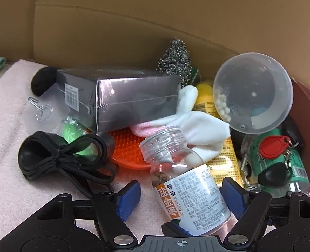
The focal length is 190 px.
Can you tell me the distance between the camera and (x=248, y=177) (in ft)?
0.63

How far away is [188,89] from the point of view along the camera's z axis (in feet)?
0.69

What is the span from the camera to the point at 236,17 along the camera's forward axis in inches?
7.92

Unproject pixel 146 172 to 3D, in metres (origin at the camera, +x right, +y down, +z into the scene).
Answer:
(-0.009, 0.043, 0.177)

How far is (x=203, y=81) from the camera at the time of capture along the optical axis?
10.16 inches

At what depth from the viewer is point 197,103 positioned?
0.21 meters

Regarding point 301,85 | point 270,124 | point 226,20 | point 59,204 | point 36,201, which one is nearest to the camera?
point 59,204

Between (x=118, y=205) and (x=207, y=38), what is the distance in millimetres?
220

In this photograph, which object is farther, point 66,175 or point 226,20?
point 226,20

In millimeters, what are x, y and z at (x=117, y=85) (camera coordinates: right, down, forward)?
(-29, -30, 145)

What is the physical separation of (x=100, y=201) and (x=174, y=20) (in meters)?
0.21

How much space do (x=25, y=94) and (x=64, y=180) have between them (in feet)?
0.42

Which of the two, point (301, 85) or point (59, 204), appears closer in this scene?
point (59, 204)

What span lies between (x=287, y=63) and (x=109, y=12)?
26.2 cm

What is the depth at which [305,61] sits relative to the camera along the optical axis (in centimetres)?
22.5

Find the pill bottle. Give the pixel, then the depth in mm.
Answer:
[188, 189], 127 mm

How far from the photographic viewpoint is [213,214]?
0.12m

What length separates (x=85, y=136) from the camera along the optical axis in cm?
12.9
